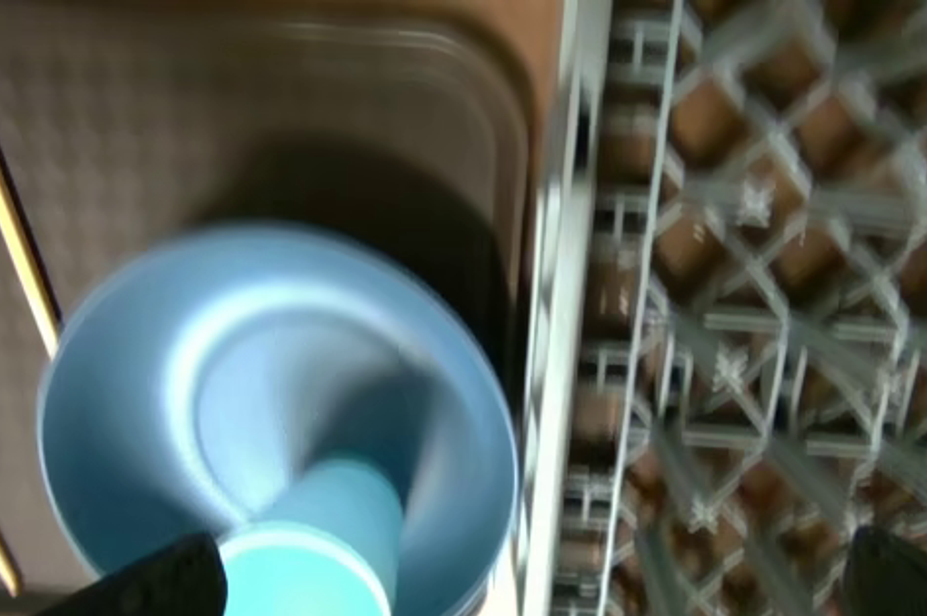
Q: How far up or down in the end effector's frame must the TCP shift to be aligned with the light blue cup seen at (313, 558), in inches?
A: 3.7in down
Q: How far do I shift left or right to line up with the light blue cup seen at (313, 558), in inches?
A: 3.0in to the left
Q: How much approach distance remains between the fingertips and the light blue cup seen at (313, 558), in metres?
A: Approx. 0.107m
